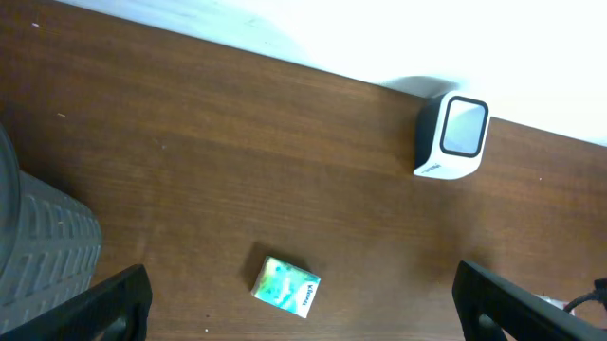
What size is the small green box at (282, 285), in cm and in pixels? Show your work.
Physical span ≈ 7.5 cm
Edge pixels: (259, 275), (313, 298)
Span in the image = √((313 - 259)² + (298 - 275)²) = 59 px
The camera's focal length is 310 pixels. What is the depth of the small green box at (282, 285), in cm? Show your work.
Distance = focal length × physical span / span in the image = 310 × 7.5 / 59 = 39.4 cm
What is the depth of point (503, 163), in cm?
56.4
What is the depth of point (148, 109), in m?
0.42
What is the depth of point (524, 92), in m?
0.49
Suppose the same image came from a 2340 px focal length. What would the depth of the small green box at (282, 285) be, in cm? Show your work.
Distance = focal length × physical span / span in the image = 2340 × 7.5 / 59 = 297.5 cm
